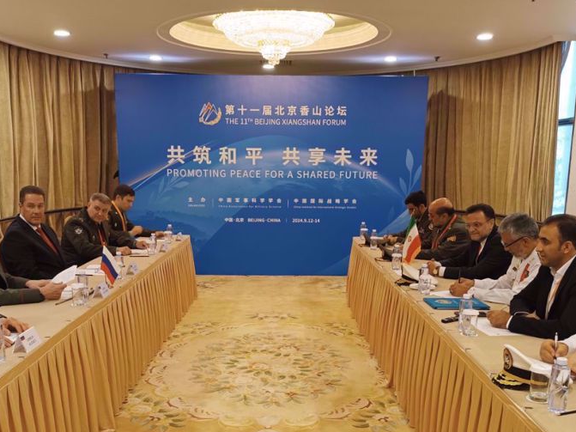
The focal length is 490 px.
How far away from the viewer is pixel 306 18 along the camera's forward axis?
5072 mm

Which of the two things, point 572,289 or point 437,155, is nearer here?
point 572,289

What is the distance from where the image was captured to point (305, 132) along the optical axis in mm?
6495

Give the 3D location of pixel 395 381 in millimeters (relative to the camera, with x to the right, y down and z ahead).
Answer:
(708, 1095, 3300)

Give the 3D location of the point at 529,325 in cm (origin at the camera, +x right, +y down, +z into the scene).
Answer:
(108, 49, 225)

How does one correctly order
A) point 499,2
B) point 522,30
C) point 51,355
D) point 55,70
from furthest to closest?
point 55,70
point 522,30
point 499,2
point 51,355

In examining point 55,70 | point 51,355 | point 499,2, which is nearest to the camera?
point 51,355

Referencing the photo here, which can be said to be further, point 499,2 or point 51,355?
point 499,2

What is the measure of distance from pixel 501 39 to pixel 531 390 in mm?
4723

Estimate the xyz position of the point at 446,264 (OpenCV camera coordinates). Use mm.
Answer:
(1316, 406, 4145)

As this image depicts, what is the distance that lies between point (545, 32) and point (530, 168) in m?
1.62

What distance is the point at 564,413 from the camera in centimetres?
156

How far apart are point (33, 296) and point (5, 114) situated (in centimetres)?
383

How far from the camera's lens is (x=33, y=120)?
20.1 feet

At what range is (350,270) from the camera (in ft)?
17.8

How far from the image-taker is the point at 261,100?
6443 millimetres

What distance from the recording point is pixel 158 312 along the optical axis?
404 cm

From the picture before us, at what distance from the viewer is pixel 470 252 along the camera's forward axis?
3832 mm

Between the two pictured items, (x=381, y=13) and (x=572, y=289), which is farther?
(x=381, y=13)

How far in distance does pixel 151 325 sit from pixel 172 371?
39 cm

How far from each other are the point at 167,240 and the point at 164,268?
577mm

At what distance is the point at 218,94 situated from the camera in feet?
21.0

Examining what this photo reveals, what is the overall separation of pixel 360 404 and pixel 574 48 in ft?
15.5
